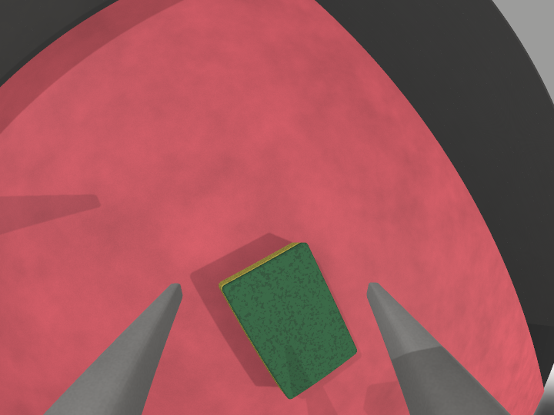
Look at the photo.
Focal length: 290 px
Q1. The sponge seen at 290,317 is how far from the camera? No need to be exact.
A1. Around 198 millimeters

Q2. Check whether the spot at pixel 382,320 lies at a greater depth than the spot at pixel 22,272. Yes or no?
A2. No

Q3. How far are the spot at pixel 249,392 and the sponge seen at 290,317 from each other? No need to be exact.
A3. Around 81 millimeters

